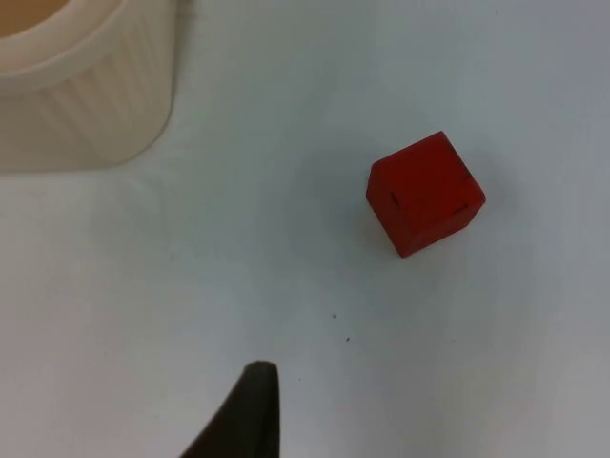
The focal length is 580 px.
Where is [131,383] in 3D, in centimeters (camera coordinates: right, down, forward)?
(-10.5, 8.4, 35.7)

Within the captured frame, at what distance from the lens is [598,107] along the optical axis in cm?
41.5

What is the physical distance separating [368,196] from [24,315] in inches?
9.17

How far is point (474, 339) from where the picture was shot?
36.4 centimetres

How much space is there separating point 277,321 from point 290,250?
48 millimetres

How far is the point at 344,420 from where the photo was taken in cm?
34.9

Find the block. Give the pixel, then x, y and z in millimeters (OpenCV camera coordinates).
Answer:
[425, 194], at (71, -30, 337)

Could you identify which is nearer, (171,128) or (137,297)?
(137,297)

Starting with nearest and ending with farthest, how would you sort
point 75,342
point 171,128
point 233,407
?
point 233,407 → point 75,342 → point 171,128

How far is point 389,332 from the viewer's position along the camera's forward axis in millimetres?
365

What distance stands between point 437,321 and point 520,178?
0.383ft

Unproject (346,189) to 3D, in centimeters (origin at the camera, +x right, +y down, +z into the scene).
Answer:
(2.9, -3.9, 39.6)

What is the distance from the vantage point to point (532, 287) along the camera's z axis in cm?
37.4

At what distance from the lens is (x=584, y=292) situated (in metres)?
0.373

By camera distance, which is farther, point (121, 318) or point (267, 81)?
point (267, 81)

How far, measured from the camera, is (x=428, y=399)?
0.353m

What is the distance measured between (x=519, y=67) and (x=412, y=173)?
15.3 cm

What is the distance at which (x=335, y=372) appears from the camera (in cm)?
35.8
